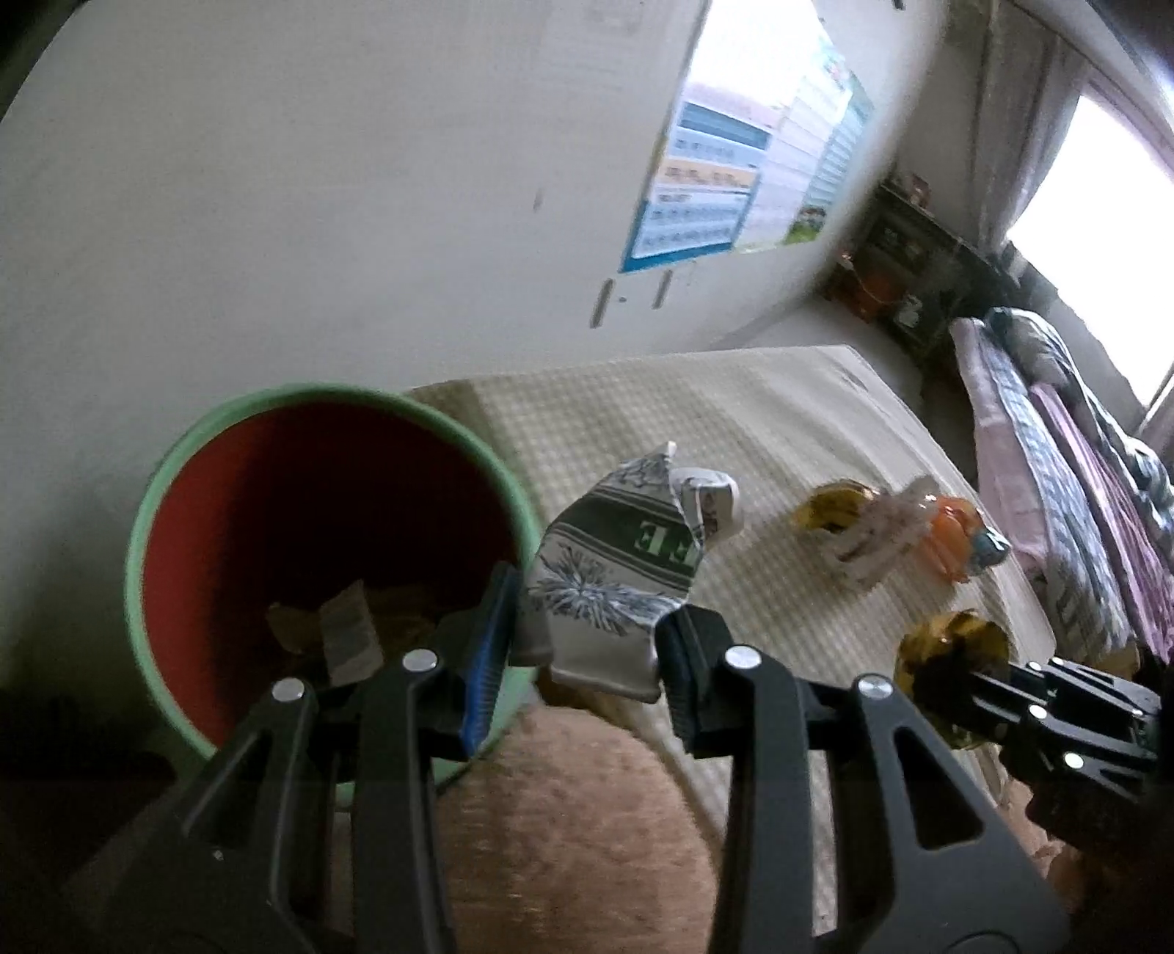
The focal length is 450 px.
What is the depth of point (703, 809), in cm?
16.5
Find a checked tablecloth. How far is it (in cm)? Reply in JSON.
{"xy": [734, 425], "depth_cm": 36.8}
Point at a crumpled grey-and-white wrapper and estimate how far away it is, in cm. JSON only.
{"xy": [624, 573], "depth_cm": 10.2}
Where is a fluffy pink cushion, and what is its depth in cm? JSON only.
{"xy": [573, 821], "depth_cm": 12.7}
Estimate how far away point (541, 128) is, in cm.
35.3
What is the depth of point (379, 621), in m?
0.316
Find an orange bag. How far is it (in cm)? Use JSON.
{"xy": [954, 529], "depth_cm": 30.6}
